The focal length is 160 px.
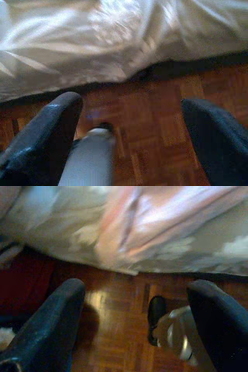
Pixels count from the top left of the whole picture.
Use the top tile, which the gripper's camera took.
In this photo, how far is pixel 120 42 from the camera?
274 mm

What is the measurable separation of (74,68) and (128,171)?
59.6cm

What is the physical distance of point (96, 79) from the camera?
39.6 cm

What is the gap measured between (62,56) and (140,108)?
0.489 m

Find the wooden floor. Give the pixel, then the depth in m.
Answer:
(155, 116), 0.707 m

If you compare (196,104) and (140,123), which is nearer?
(196,104)

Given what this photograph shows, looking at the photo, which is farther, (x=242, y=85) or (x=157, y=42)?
(x=242, y=85)

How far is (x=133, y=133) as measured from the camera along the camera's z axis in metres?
0.706

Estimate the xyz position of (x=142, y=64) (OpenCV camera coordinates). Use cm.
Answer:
(4.2, -6.0, 35.0)

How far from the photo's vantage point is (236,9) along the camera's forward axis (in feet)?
0.983

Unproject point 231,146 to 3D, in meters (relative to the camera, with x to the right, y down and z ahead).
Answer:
(0.042, 0.021, 0.060)

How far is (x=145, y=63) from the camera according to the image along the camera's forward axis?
0.345 meters

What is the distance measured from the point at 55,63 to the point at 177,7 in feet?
0.774

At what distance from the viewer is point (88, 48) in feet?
0.891

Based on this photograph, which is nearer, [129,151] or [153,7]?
[153,7]

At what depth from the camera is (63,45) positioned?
261 mm

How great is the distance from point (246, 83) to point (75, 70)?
0.910 meters

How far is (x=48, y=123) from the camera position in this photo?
63 mm
